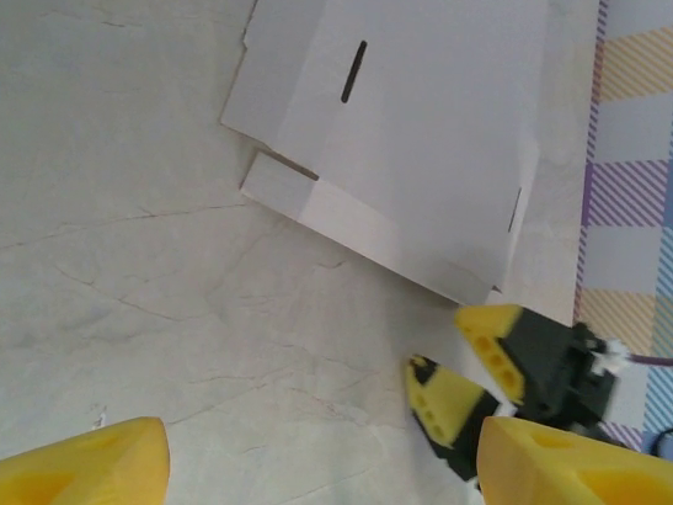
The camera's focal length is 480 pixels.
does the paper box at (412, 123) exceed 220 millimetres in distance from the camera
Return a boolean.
True
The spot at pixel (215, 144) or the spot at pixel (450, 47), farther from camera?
The spot at pixel (450, 47).
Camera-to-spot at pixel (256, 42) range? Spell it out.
Two hundred forty-nine millimetres.
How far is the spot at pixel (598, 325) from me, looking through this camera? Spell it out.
Six hundred seventy-two millimetres.
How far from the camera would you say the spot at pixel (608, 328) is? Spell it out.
Six hundred sixty-four millimetres.
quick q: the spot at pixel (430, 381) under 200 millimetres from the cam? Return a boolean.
False
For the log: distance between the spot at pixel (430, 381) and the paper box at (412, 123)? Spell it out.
One hundred eighty-one millimetres.
